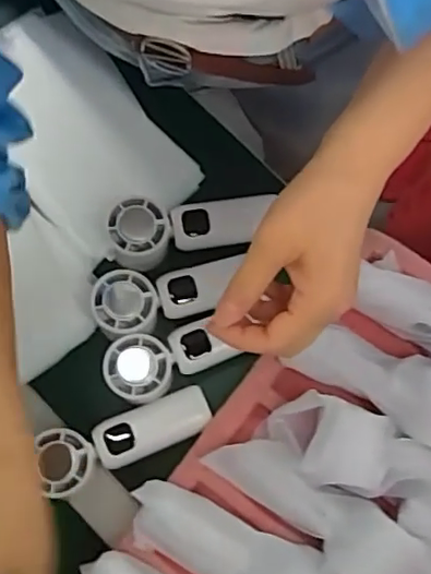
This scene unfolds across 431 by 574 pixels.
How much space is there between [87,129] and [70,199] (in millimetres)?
72

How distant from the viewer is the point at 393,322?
0.51m

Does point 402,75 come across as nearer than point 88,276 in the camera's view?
Yes

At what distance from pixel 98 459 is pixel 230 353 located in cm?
14.1

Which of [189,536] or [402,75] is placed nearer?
[402,75]

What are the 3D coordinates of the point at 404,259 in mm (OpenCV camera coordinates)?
(166, -23, 538)

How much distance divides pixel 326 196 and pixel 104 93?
0.35 metres

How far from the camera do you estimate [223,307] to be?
0.36 m

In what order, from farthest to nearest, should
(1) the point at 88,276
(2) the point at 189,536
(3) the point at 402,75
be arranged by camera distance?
(1) the point at 88,276
(2) the point at 189,536
(3) the point at 402,75

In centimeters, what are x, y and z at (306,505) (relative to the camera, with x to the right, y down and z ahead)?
(7.0, 16.9, 46.3)

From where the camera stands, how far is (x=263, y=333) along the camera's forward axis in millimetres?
362

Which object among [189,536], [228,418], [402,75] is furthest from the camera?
[228,418]

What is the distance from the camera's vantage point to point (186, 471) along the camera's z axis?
0.50 metres

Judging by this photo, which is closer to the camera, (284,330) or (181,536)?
(284,330)

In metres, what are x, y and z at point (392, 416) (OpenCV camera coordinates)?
(0.135, 0.099, 0.459)

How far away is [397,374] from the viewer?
0.46m

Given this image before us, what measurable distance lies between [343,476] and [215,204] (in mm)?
259

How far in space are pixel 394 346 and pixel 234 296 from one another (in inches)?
8.96

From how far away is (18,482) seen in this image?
14.82 inches

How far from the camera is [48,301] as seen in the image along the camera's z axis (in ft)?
1.87

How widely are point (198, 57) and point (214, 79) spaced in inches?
1.17

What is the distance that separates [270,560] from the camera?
44.0 cm

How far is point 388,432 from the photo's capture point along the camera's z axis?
1.504ft
